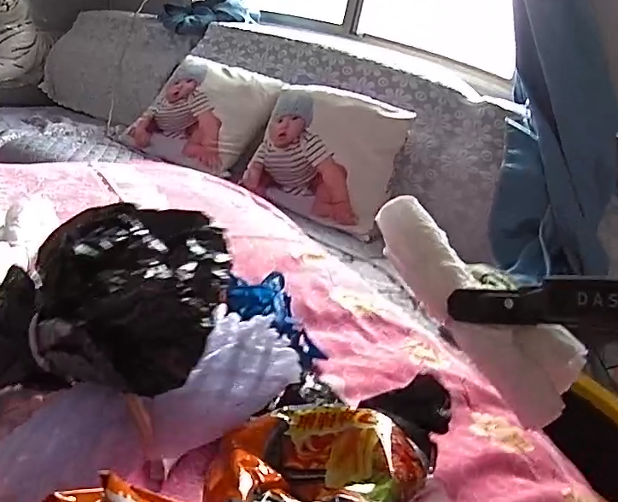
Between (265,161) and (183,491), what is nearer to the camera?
(183,491)

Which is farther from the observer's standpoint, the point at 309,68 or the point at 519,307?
the point at 309,68

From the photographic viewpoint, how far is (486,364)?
284 mm

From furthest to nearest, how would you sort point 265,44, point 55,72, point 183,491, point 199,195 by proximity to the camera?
point 55,72 > point 265,44 > point 199,195 > point 183,491

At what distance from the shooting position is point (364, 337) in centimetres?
41.1

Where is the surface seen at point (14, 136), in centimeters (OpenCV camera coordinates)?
(-84.2, -39.3, 138.7)

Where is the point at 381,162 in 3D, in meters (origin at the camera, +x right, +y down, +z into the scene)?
(0.187, -0.227, 1.317)

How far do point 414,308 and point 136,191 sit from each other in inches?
20.62

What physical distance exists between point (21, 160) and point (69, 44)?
3.656 ft

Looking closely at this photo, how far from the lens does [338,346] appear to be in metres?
0.384

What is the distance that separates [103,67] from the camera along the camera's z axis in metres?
1.943

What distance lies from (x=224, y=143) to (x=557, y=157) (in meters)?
0.878

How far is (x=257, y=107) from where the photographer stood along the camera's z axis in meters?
1.496

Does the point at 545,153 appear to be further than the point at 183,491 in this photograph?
Yes

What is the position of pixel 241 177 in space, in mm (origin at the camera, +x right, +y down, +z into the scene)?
(-182, -210, 1474)

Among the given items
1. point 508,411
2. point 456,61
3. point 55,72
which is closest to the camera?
point 508,411

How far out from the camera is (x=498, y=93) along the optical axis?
1630mm

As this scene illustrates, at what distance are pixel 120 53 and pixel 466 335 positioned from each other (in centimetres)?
201.7

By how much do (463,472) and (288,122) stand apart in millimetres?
1221

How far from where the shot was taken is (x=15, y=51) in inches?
75.92

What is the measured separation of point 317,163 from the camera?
1317 mm

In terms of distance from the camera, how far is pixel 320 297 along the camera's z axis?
1.465ft

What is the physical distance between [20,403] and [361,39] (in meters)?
2.050
